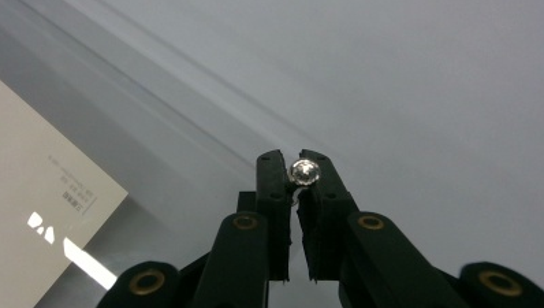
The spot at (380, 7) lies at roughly 20.4 centimetres from the camera.
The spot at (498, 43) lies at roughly 19.6 centimetres from the camera.
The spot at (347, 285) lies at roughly 7.2 centimetres from the camera.
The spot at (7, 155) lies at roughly 16.3 centimetres from the camera.
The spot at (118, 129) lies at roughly 17.0 centimetres from the camera.
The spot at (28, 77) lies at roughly 18.0 centimetres from the camera.
